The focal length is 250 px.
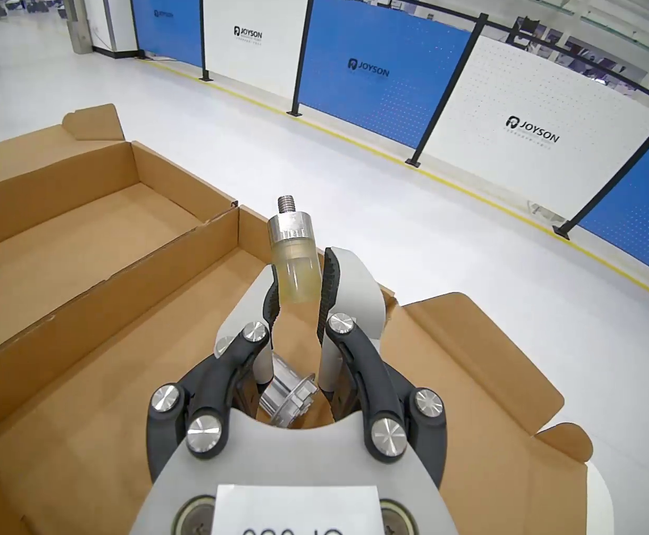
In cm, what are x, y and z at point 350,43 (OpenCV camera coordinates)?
(22.8, -203.2, 222.8)

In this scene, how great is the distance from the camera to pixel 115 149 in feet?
1.090

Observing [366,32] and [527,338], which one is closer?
[527,338]

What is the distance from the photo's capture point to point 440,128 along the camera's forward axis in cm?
230.7

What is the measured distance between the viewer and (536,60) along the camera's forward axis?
174.0 centimetres

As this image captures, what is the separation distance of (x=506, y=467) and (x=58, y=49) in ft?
16.737

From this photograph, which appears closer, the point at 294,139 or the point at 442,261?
the point at 442,261

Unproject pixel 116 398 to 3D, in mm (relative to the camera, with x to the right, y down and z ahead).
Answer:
(-175, 110, 198)

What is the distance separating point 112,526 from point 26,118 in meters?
2.773

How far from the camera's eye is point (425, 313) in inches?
10.20

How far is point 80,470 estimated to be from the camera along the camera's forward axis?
162 mm

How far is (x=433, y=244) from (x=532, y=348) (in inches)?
29.85

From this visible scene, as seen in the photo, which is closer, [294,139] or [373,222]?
[373,222]

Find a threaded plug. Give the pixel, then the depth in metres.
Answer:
[294, 244], 0.125 metres

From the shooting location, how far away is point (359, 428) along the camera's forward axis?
2.51 inches

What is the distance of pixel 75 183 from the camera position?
1.008 feet

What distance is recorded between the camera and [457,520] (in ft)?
0.606

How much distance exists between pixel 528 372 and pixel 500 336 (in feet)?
0.155
